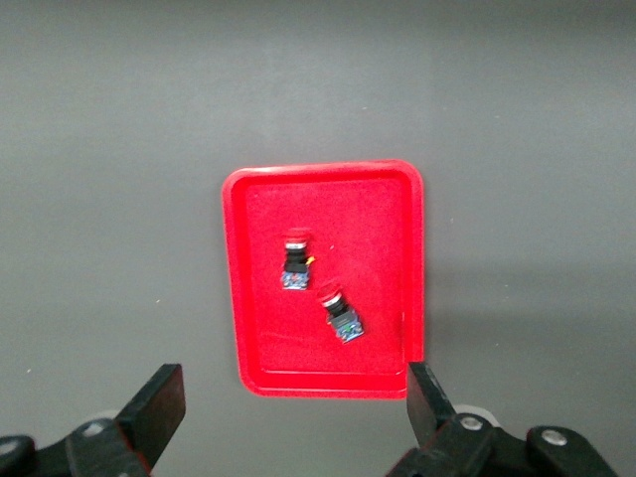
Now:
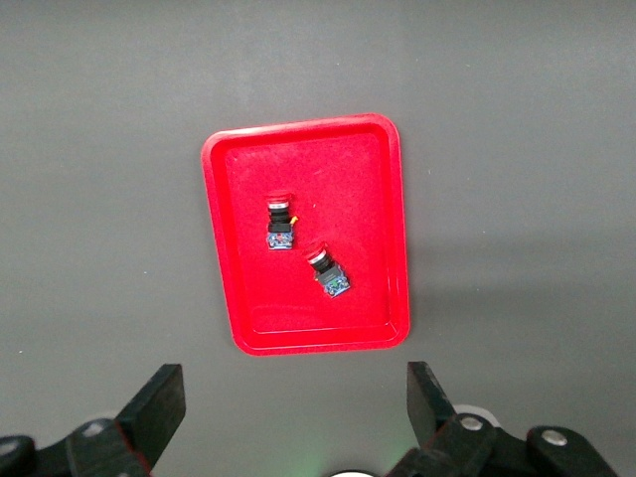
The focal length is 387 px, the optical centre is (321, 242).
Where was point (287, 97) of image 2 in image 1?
[312, 138]
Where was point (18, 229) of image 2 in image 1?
[37, 249]
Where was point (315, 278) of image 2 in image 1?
[328, 321]
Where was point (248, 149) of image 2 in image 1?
[269, 187]
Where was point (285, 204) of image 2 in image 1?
[303, 244]
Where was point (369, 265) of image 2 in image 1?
[384, 311]
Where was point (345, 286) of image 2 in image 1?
[358, 332]
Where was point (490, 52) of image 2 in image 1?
[520, 105]
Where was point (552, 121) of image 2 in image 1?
[582, 177]
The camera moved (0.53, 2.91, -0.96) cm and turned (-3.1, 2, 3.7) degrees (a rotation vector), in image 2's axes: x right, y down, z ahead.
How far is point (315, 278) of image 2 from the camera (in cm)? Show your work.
In image 1: (328, 321)
Lens distortion: small
Corrected for the turn = (328, 321) rotated by (3.1, -2, -3.7) degrees = (319, 299)
Disparity in y = 299 - 278 = 21 px
Pixels from centre = 299 - 242 = 57 px
Depth = (focal length · move down - pixels from centre · move ahead) / disparity = (387 · 2.91 - 57 · (-0.96)) / 21 = (1126.17 - (-54.72)) / 21 = 1180.89 / 21 = 56.2 cm
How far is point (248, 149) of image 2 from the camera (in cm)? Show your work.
In image 1: (269, 187)
Lens distortion: small
Corrected for the turn = (269, 187) rotated by (3.1, -2, -3.7) degrees = (250, 169)
Disparity in y = 169 - 149 = 20 px
Pixels from centre = 169 - 242 = -73 px
Depth = (focal length · move down - pixels from centre · move ahead) / disparity = (387 · 2.91 - (-73) · (-0.96)) / 20 = (1126.17 - 70.08) / 20 = 1056.09 / 20 = 52.8 cm
